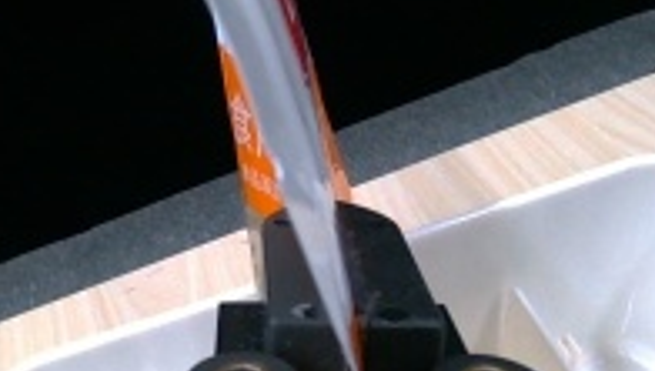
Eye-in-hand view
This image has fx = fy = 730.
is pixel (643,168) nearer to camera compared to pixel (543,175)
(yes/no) Yes.
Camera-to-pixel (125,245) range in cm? 109.8 centimeters.
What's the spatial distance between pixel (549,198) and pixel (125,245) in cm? 95.0 centimeters.
